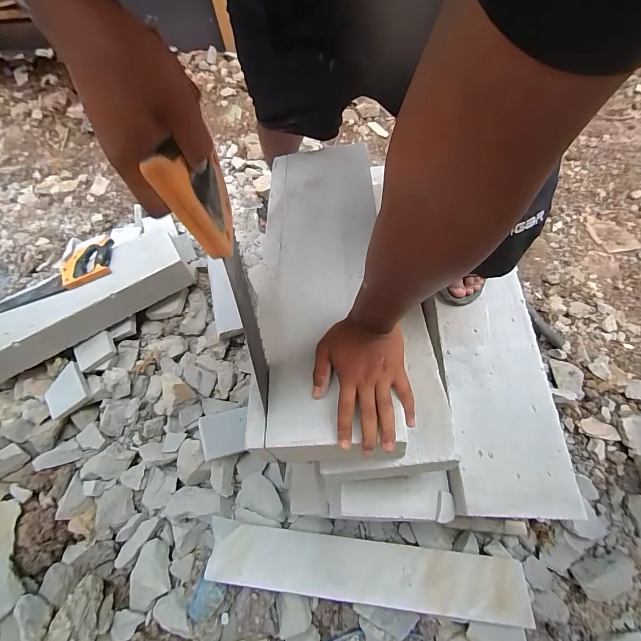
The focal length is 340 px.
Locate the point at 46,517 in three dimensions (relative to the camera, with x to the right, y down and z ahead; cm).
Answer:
(-65.0, 46.8, 81.7)

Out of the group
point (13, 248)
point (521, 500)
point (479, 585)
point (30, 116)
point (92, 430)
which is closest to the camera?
point (521, 500)

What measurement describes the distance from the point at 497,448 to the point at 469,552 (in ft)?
0.92

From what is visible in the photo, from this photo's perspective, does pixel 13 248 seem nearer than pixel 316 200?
No

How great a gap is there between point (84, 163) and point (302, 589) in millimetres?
1697

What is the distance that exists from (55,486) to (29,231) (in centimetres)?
92.2

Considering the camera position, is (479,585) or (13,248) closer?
(479,585)

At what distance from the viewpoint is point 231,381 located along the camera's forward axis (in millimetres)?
921

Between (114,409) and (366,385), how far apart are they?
0.80m

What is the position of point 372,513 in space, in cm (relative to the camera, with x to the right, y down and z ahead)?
(8.4, 31.0, 55.2)

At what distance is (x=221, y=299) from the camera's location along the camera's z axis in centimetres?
98.1

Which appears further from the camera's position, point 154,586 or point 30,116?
point 30,116

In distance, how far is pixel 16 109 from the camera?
1.56m

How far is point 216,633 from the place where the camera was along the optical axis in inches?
27.98

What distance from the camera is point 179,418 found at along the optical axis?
88.3 cm

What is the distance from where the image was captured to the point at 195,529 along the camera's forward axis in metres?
0.80

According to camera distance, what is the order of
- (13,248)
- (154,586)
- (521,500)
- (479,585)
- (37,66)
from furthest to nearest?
(37,66) > (13,248) > (154,586) > (479,585) > (521,500)

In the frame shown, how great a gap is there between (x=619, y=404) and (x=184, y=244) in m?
1.31

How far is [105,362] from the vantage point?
946 millimetres

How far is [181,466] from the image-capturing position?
83.3 centimetres

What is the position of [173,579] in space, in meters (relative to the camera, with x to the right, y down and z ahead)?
(-0.322, 0.567, 0.754)

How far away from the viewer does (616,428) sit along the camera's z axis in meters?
0.83

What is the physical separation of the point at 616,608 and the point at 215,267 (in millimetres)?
1225
